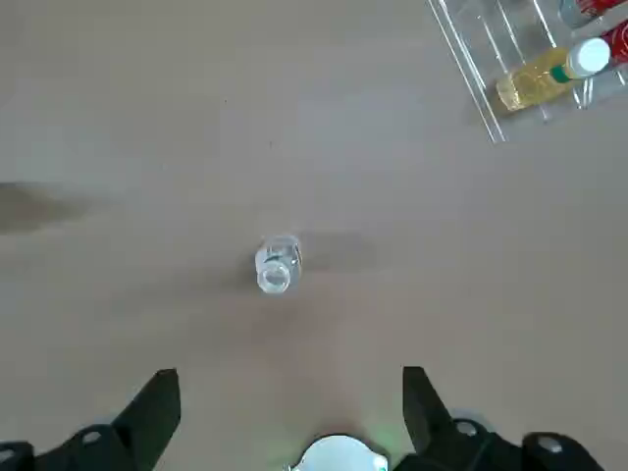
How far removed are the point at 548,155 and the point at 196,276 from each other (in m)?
0.639

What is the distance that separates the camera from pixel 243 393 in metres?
0.706

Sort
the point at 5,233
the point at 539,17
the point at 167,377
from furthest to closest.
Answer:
the point at 5,233 → the point at 539,17 → the point at 167,377

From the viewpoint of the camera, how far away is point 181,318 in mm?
685

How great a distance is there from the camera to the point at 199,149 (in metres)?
0.640

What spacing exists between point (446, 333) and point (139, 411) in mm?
657

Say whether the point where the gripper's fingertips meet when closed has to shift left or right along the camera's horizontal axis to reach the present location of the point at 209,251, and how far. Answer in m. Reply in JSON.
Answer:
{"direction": "left", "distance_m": 0.177}

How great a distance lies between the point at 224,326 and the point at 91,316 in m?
0.242

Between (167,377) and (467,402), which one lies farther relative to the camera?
(467,402)

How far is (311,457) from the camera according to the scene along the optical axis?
2.306 ft

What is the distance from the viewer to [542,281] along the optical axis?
66.9cm

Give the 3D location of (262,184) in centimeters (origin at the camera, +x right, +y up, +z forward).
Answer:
(-9.0, 8.9, 64.9)

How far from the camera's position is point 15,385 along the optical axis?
0.705 meters

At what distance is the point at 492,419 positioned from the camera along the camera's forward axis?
0.711 metres

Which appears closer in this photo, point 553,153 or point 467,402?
point 553,153

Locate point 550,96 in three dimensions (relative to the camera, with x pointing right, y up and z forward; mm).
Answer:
(324, 193, 517)

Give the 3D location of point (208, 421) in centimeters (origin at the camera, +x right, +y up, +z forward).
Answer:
(-20.2, -34.9, 71.4)

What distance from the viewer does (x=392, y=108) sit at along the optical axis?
0.628 m

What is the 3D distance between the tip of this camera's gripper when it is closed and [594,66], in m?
0.515

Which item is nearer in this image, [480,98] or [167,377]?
[167,377]

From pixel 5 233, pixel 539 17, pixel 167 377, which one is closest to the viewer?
pixel 167 377

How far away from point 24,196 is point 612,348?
3.550ft

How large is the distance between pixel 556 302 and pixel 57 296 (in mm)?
898

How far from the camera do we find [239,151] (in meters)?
0.641

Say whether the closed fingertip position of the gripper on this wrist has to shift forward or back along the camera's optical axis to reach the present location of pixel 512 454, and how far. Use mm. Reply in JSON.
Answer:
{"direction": "back", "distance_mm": 62}

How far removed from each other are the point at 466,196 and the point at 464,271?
0.430 feet

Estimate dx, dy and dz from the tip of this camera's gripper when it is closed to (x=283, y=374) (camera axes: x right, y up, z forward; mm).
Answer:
(-51, -199, 544)
